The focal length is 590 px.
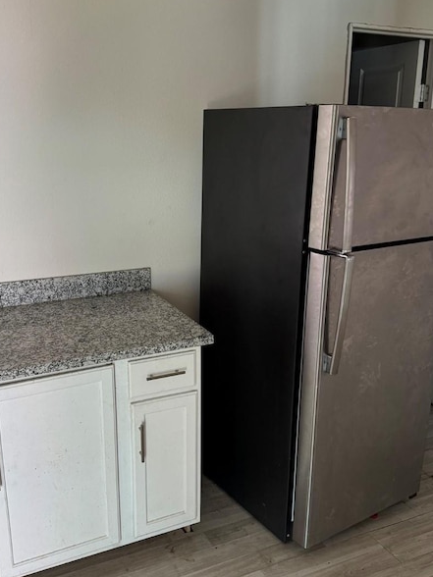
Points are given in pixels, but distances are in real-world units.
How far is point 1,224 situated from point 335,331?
1.28m

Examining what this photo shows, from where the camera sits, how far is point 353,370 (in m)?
2.13

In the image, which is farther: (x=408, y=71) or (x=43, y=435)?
(x=408, y=71)

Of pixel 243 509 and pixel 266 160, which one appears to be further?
pixel 243 509

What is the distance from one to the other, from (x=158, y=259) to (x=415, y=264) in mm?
1043

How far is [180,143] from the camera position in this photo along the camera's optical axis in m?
2.46

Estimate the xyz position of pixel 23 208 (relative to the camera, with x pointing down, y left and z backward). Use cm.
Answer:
(-30, 74, -220)

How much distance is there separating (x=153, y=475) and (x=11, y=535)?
0.50 meters

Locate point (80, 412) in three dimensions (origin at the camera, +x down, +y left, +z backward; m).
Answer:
(0.40, 0.44, -1.88)

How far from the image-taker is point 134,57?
7.49 ft

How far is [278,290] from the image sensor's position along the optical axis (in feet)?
6.95

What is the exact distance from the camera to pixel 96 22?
7.15 feet

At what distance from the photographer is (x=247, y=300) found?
2.30m

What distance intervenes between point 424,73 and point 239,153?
1.45m

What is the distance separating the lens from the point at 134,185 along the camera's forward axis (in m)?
2.41

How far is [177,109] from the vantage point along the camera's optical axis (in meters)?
2.42

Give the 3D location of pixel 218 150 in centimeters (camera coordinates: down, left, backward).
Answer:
(-56, -1, -237)

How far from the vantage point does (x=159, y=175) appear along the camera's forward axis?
8.03ft

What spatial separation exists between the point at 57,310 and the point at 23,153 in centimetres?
60

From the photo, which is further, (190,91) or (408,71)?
(408,71)

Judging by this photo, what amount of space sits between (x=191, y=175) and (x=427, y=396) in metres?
1.35

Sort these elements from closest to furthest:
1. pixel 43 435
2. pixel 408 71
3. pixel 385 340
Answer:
pixel 43 435, pixel 385 340, pixel 408 71

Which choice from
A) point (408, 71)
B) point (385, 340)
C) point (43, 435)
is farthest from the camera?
point (408, 71)
